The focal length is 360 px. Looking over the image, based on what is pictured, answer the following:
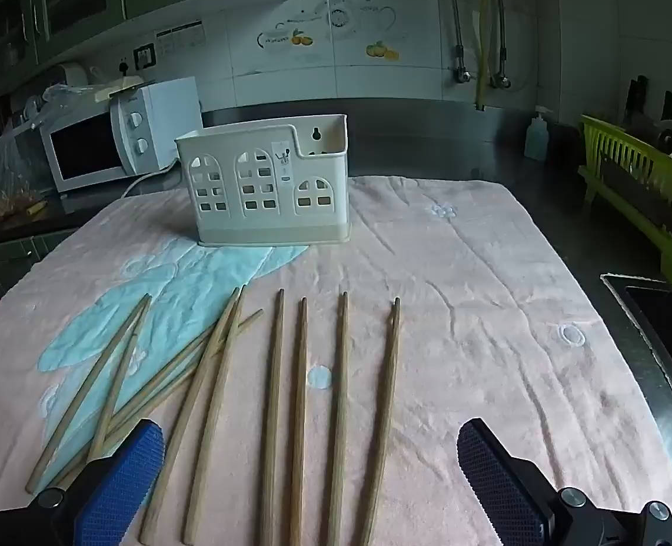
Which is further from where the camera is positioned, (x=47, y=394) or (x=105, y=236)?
(x=105, y=236)

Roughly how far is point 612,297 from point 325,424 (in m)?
0.39

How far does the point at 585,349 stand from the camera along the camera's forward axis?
262 mm

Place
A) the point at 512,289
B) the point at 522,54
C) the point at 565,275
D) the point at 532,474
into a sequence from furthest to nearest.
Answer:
the point at 522,54
the point at 565,275
the point at 512,289
the point at 532,474

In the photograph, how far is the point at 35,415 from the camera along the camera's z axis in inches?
8.48

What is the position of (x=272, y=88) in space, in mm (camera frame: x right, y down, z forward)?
(-193, -607, 1061)

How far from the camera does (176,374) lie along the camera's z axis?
265 millimetres

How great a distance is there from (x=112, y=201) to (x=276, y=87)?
630mm

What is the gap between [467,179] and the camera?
0.69 metres

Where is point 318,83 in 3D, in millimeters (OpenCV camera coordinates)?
(-44, -610, 1046)

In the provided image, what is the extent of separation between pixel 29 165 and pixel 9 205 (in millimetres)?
164

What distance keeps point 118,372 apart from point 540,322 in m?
0.38

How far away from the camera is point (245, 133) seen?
361 mm

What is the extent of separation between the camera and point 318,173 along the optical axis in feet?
1.27

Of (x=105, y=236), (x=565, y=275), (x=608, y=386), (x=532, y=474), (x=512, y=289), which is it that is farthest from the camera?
(x=105, y=236)

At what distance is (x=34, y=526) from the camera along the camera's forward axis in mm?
39

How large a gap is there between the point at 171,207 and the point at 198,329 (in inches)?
14.54

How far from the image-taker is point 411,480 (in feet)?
0.61

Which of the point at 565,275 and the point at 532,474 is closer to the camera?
the point at 532,474

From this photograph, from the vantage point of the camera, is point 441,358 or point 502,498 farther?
point 441,358

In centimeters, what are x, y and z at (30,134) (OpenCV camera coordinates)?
(-103.6, -53.8, 86.0)

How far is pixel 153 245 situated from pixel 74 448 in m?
0.32

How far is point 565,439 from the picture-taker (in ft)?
0.64
